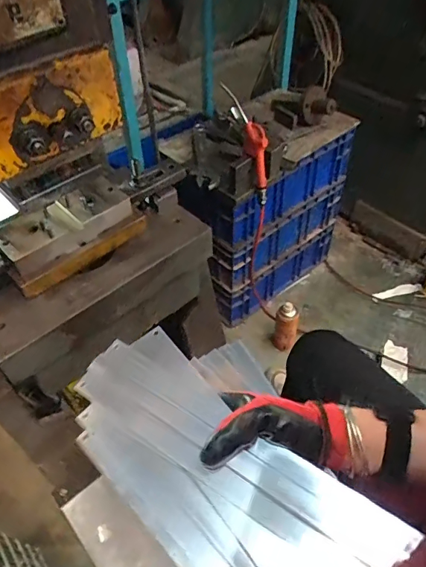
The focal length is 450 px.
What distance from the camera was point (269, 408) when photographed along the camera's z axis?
1.238 feet

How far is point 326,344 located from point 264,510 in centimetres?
33.5

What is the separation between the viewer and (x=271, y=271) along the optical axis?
1.39 m

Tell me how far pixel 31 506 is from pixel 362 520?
98.7 centimetres

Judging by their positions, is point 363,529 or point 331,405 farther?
point 331,405

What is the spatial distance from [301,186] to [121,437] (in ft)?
3.24

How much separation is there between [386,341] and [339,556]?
1.09 metres

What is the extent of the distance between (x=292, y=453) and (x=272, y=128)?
108.8cm

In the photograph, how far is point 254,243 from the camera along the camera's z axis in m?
1.21

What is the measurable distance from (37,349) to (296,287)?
1.08 m

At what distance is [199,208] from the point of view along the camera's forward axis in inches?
44.08

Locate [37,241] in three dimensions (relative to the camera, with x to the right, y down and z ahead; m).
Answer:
(-0.240, -0.058, 0.613)

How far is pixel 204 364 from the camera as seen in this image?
699 mm

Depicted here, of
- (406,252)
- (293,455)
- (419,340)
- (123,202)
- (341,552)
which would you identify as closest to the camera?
(341,552)

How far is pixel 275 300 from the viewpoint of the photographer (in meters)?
1.48

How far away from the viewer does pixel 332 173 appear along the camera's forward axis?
52.67 inches

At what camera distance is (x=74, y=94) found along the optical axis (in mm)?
479

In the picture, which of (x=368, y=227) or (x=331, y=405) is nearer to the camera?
(x=331, y=405)

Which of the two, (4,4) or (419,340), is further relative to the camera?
(419,340)

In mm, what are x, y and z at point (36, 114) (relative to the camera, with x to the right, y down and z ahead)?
(-181, -174, 461)

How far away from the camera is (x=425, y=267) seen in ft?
4.95

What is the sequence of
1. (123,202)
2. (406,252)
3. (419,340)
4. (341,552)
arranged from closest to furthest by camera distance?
(341,552), (123,202), (419,340), (406,252)

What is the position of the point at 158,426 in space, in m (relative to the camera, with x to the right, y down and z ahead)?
(-0.049, 0.127, 0.398)
